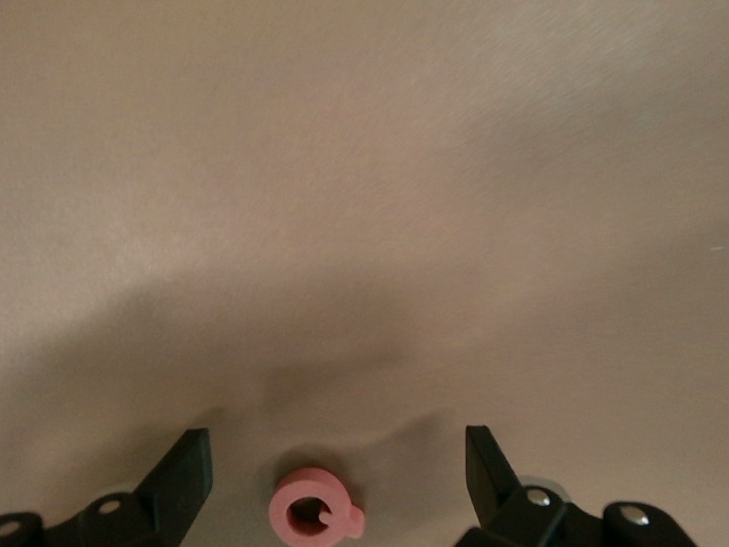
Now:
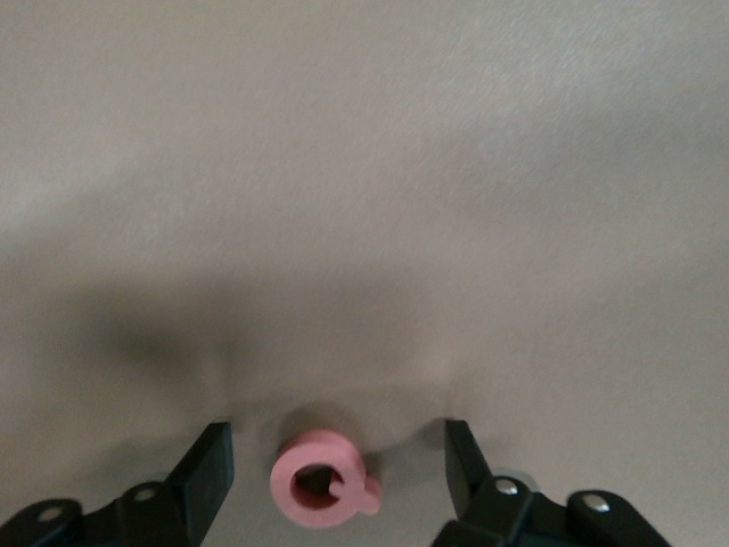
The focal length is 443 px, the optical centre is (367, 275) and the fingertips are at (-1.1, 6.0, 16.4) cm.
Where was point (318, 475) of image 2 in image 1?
[309, 507]
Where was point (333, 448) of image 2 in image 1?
[321, 483]
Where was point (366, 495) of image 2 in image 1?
[351, 521]
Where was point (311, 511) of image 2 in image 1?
[305, 537]
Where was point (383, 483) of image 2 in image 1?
[366, 509]
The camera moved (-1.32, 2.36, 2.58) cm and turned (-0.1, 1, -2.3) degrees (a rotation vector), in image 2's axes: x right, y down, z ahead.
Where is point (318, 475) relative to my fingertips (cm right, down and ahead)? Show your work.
Match in image 1: (309, 507)
Lens distortion: small
Corrected for the turn = (309, 507) rotated by (0.1, -1, 2.3) degrees = (292, 504)
Parallax in y = 504 - 475 = 29 px
Pixels from centre = 504 - 275 = 229 px
Depth = (focal length * move down - pixels from centre * move ahead) / parallax = (443 * 2.36 - 229 * 2.58) / 29 = (1045.48 - 590.82) / 29 = 454.66 / 29 = 15.7 cm
Right of the camera = (x - centre x) * depth / focal length = (318 - 367) * 15.7 / 443 = -1.7 cm
Down from the camera = (y - centre y) * depth / focal length = (475 - 275) * 15.7 / 443 = 7.1 cm
From the fingertips = (right, down, depth) - fingertips = (-1.7, 7.1, 15.7) - (-1.1, 6.0, 16.4) = (-0.6, 1.1, -0.7) cm
Between the fingers? maybe
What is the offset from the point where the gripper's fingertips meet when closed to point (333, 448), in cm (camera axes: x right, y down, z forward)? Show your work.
Match in image 1: (321, 483)
Lens distortion: small, but the parallax is too slight for a reliable depth
Depth: about 15.0 cm
Right of the camera = (x - centre x) * depth / focal length = (333 - 367) * 15.0 / 443 = -1.2 cm
Down from the camera = (y - centre y) * depth / focal length = (448 - 275) * 15.0 / 443 = 5.9 cm
From the fingertips = (right, down, depth) - fingertips = (-1.2, 5.9, 15.0) - (-1.1, 6.0, 16.4) = (-0.1, -0.1, -1.4) cm
Between the fingers? yes
